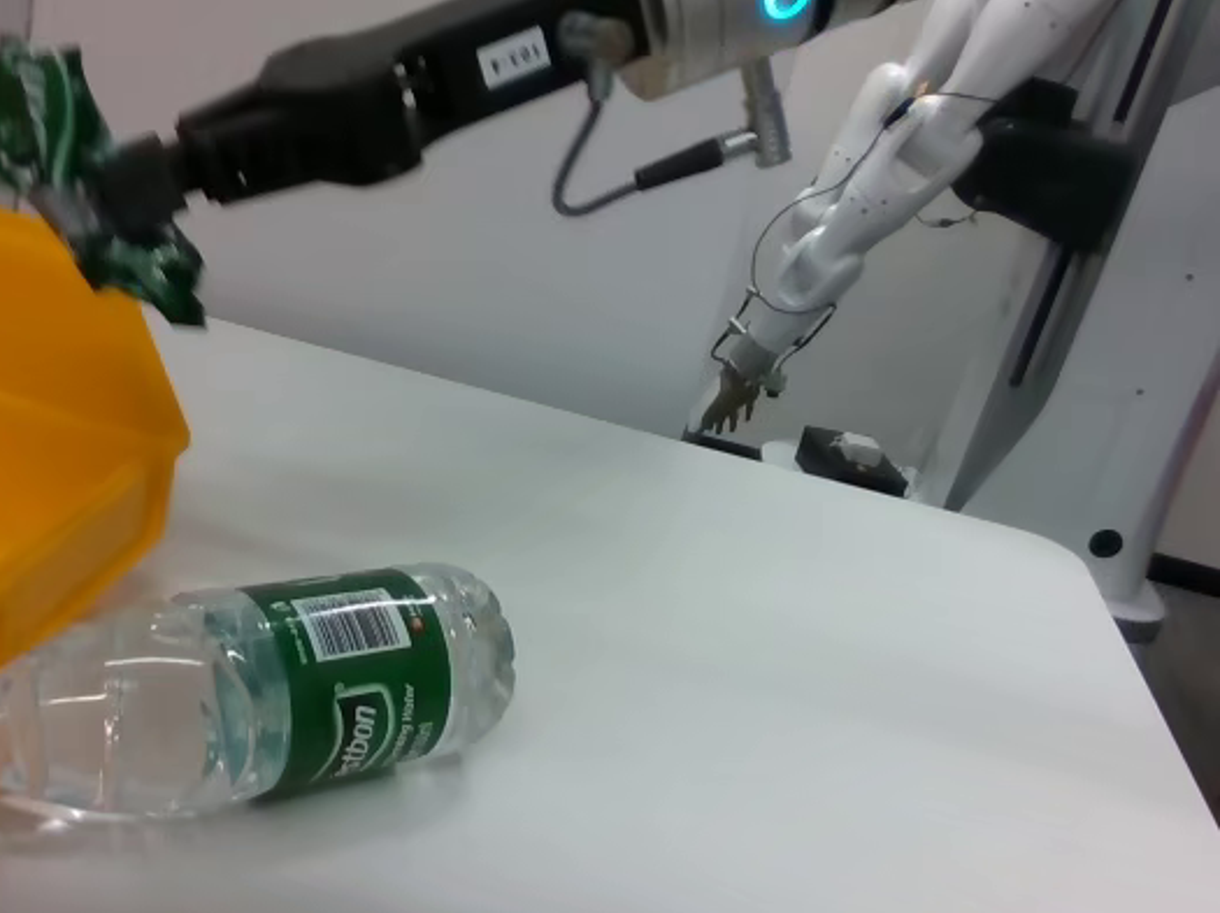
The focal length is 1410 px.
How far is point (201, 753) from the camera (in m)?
0.377
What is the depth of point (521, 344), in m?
0.829
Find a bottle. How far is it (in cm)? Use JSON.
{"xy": [194, 702], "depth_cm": 37.7}
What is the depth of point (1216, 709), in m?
2.396
